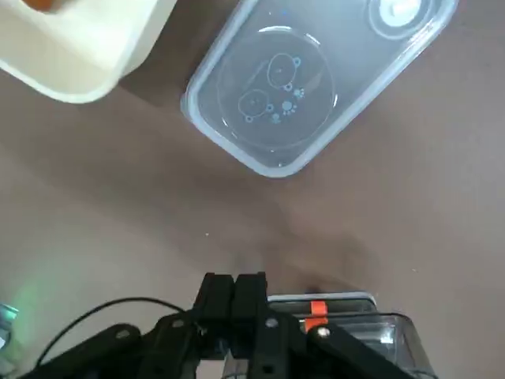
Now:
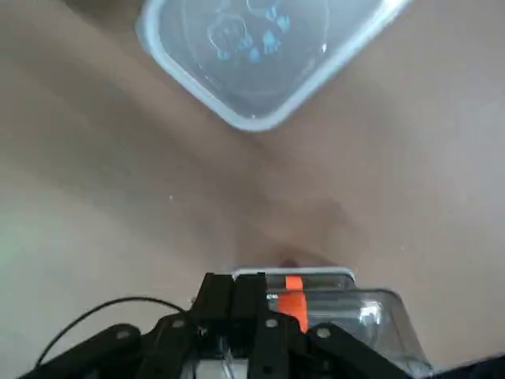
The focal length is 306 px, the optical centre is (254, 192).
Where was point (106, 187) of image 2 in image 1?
[151, 228]
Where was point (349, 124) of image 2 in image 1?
[360, 168]
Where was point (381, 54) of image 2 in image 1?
[383, 112]
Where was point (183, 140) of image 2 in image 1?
[217, 187]
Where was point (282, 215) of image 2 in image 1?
[306, 247]
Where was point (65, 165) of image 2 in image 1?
[118, 210]
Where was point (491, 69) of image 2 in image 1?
[481, 118]
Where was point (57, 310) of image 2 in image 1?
hidden
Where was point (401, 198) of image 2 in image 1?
[413, 229]
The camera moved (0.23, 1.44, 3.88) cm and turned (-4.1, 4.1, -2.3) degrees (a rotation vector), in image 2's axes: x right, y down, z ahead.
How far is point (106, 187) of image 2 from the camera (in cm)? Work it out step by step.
Match in image 1: (151, 228)
Lens distortion: small
Without the rotation = (151, 228) rotated by (4.1, -4.1, 2.3) degrees = (126, 202)
Disparity in x = 126 - 106 = 20 px
Pixels from centre = 126 - 254 = -128 px
Depth = (focal length * move right - pixels from centre * move ahead) / disparity = (306 * 0.23 - (-128) * 3.88) / 20 = (70.38 - (-496.64)) / 20 = 567.02 / 20 = 28.4 cm
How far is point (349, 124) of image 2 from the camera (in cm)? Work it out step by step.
Match in image 1: (360, 168)
Lens distortion: small
Without the rotation = (360, 168) rotated by (4.1, -4.1, 2.3) degrees = (338, 150)
Disparity in y = 150 - 124 = 26 px
Pixels from centre = 150 - 192 = -42 px
Depth = (focal length * move down - pixels from centre * move ahead) / disparity = (306 * 1.44 - (-42) * 3.88) / 26 = (440.64 - (-162.96)) / 26 = 603.6 / 26 = 23.2 cm
